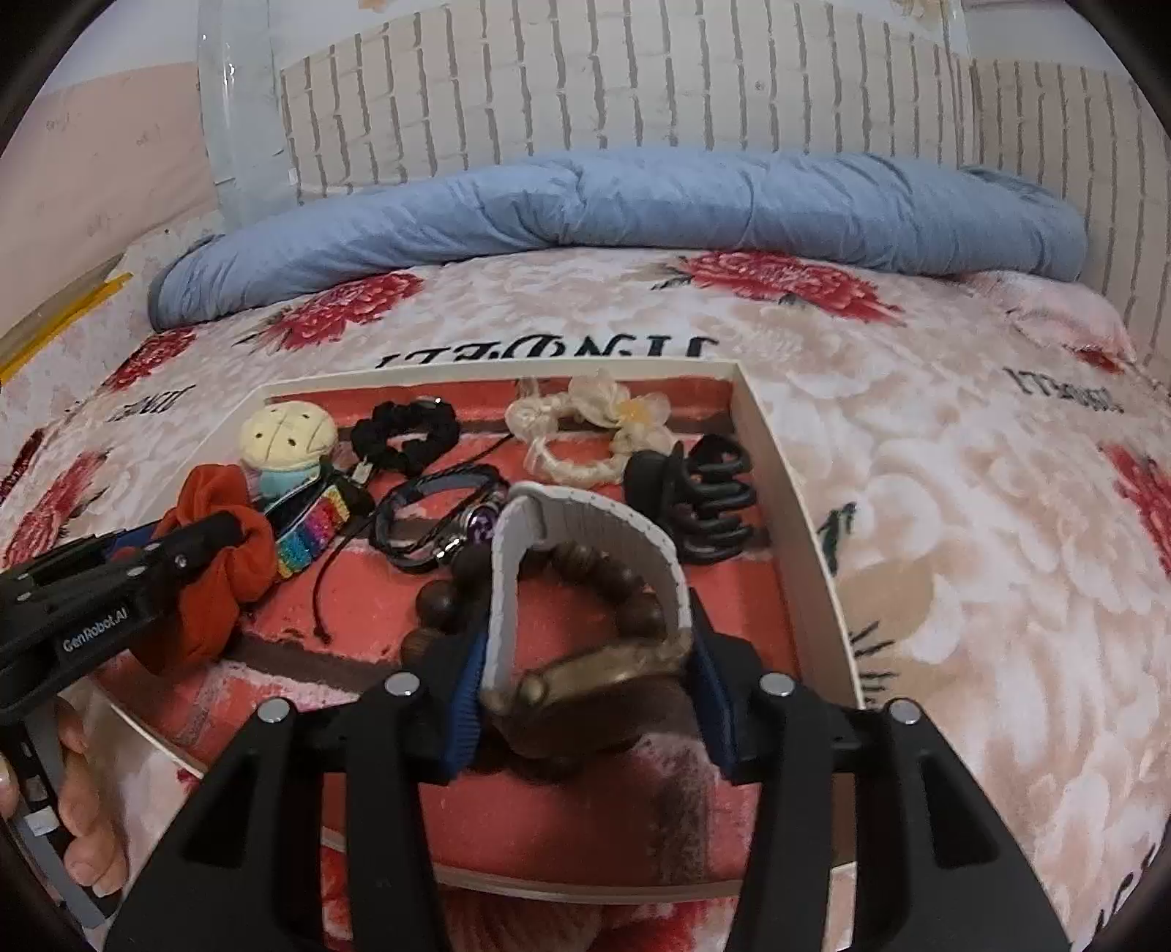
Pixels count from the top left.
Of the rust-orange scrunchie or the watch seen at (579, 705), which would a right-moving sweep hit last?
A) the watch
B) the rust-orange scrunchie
A) the watch
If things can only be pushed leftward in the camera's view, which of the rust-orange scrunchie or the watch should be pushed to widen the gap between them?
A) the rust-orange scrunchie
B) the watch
A) the rust-orange scrunchie
